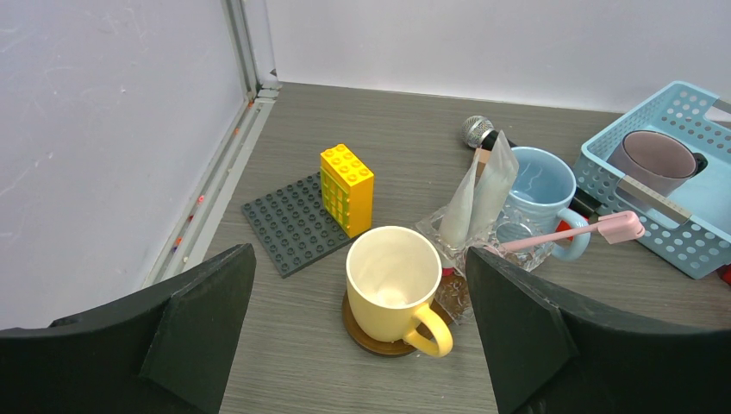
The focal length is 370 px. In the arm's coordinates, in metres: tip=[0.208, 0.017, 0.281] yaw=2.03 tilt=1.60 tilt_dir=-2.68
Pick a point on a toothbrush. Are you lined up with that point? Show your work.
Toothbrush: at (569, 235)
Where the gripper would land if it went straight down: below the image
Offset right in the image ≈ 0.186 m
Offset up in the image ≈ 0.112 m
Image right, in the arm's axes = (cos(yaw), sin(yaw)) = (cos(2.03), sin(2.03)) = (-0.443, 0.896)
Image up, in the arm's axes = (-sin(yaw), cos(yaw)) = (-0.896, -0.443)
Move = offset right × image right + offset up × image up = 0.186 × (-0.443, 0.896) + 0.112 × (-0.896, -0.443) = (-0.183, 0.117) m
Goal = tip + move = (0.208, 0.017) + (-0.183, 0.117) = (0.025, 0.134) m
Distance to move = √((-0.183)² + 0.117²) = 0.217 m
Lined up (within 0.02 m)? 0.217 ≥ 0.02, so no
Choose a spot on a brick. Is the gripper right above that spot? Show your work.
Brick: at (346, 185)
Where the gripper would land if it went straight down: below the image
Offset right in the image ≈ -0.012 m
Offset up in the image ≈ 0.206 m
Image right, in the arm's axes = (cos(yaw), sin(yaw)) = (cos(2.03), sin(2.03)) = (-0.443, 0.896)
Image up, in the arm's axes = (-sin(yaw), cos(yaw)) = (-0.896, -0.443)
Move = offset right × image right + offset up × image up = -0.012 × (-0.443, 0.896) + 0.206 × (-0.896, -0.443) = (-0.179, -0.102) m
Goal = tip + move = (0.208, 0.017) + (-0.179, -0.102) = (0.029, -0.085) m
Distance to move = √((-0.179)² + (-0.102)²) = 0.206 m
Lined up (within 0.02 m)? 0.206 ≥ 0.02, so no
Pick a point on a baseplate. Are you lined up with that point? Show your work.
Baseplate: at (289, 220)
Where the gripper would land if it went straight down: below the image
Offset right in the image ≈ -0.089 m
Offset up in the image ≈ 0.229 m
Image right, in the arm's axes = (cos(yaw), sin(yaw)) = (cos(2.03), sin(2.03)) = (-0.443, 0.896)
Image up, in the arm's axes = (-sin(yaw), cos(yaw)) = (-0.896, -0.443)
Move = offset right × image right + offset up × image up = -0.089 × (-0.443, 0.896) + 0.229 × (-0.896, -0.443) = (-0.166, -0.181) m
Goal = tip + move = (0.208, 0.017) + (-0.166, -0.181) = (0.042, -0.164) m
Distance to move = √((-0.166)² + (-0.181)²) = 0.246 m
Lined up (within 0.02 m)? 0.246 ≥ 0.02, so no
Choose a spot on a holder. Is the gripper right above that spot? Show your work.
Holder: at (440, 233)
Where the gripper would land if it went straight down: below the image
Offset right in the image ≈ 0.081 m
Offset up in the image ≈ 0.137 m
Image right, in the arm's axes = (cos(yaw), sin(yaw)) = (cos(2.03), sin(2.03)) = (-0.443, 0.896)
Image up, in the arm's axes = (-sin(yaw), cos(yaw)) = (-0.896, -0.443)
Move = offset right × image right + offset up × image up = 0.081 × (-0.443, 0.896) + 0.137 × (-0.896, -0.443) = (-0.159, 0.012) m
Goal = tip + move = (0.208, 0.017) + (-0.159, 0.012) = (0.049, 0.029) m
Distance to move = √((-0.159)² + 0.012²) = 0.159 m
Lined up (within 0.02 m)? 0.159 ≥ 0.02, so no
